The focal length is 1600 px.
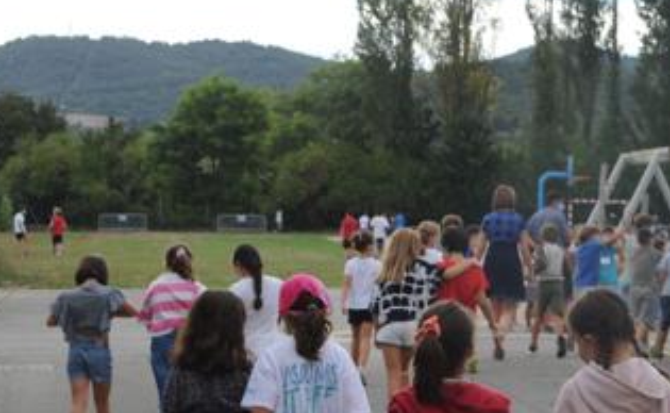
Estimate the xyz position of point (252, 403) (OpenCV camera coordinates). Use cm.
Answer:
(-31, 75, 614)

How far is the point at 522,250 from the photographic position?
2061 centimetres

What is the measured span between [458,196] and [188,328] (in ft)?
220

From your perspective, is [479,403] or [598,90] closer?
[479,403]

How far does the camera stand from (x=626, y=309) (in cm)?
529

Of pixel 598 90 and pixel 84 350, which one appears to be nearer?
pixel 84 350

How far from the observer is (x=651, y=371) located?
17.3 feet

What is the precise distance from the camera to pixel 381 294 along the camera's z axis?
13.5 meters

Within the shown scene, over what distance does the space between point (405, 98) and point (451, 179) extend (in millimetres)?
4257

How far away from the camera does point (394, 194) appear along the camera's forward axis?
77.1 metres

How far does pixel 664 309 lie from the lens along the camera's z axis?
1876cm

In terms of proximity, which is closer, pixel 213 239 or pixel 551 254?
pixel 551 254

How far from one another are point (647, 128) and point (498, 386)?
4739cm

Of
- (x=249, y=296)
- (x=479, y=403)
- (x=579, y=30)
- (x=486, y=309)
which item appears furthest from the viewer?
(x=579, y=30)

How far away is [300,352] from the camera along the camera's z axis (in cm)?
623

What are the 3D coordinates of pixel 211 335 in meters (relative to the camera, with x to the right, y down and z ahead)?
(-0.49, 0.51, 6.41)

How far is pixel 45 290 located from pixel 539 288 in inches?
647

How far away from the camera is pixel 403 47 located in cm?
7067

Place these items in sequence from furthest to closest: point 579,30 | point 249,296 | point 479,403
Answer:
point 579,30
point 249,296
point 479,403

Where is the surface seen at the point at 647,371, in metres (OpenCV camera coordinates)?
(1.03, 0.55, 5.24)

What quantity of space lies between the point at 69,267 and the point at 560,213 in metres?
24.7

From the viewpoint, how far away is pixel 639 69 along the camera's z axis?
205 feet

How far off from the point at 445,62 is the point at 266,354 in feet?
212
